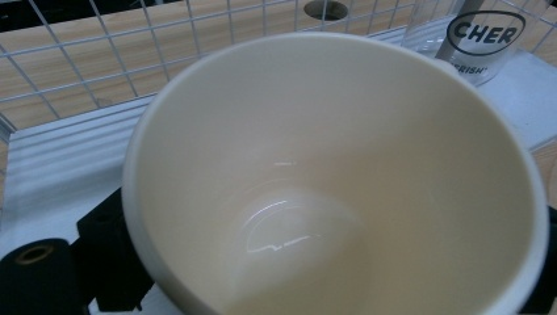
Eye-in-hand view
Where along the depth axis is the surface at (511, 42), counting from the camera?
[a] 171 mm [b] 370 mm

[a]

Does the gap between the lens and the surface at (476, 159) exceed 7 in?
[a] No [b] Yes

[a]

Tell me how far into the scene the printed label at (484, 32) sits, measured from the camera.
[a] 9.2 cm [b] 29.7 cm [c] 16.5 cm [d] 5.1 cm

[c]

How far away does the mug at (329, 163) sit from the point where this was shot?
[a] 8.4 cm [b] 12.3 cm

[b]

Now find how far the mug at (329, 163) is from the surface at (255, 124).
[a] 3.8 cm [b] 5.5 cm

[a]

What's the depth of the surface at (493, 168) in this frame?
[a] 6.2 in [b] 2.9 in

[b]

